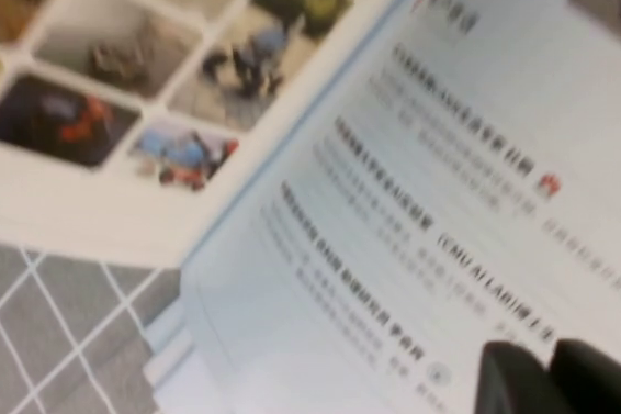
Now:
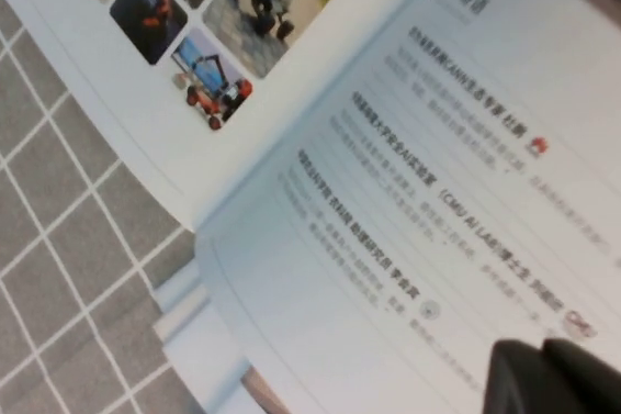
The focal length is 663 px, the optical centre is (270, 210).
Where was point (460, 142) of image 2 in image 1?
[457, 179]
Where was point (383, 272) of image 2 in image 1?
[381, 329]
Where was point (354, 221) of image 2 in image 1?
[345, 267]
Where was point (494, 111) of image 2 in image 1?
[494, 144]
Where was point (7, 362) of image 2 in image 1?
[6, 401]
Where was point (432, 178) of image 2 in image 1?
[429, 220]
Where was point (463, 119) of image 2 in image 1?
[459, 152]
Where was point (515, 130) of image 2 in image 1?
[520, 165]
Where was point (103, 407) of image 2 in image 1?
out of view
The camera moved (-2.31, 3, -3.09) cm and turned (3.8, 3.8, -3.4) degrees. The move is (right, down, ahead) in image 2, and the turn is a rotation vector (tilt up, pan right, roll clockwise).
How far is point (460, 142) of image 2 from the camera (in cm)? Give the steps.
In image 1: (457, 179)
Lens distortion: small
With the camera's turn undone = (457, 179) rotated by (-3.8, -3.8, 3.4) degrees = (410, 233)
Disparity in y = 233 - 142 = 91 px
Pixels from centre = 233 - 210 = 23 px
Depth = (focal length * move down - pixels from centre * move ahead) / disparity = (663 * 3 - 23 * (-3.09)) / 91 = (1989 - (-71.07)) / 91 = 2060.07 / 91 = 22.6 cm
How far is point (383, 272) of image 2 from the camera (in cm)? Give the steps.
In image 1: (381, 329)
Lens distortion: small
With the camera's turn undone = (381, 329) rotated by (-3.8, -3.8, 3.4) degrees = (329, 379)
Disparity in y = 379 - 272 = 107 px
Pixels from centre = 379 - 210 = 169 px
Depth = (focal length * move down - pixels from centre * move ahead) / disparity = (663 * 3 - 169 * (-3.09)) / 107 = (1989 - (-522.21)) / 107 = 2511.21 / 107 = 23.5 cm
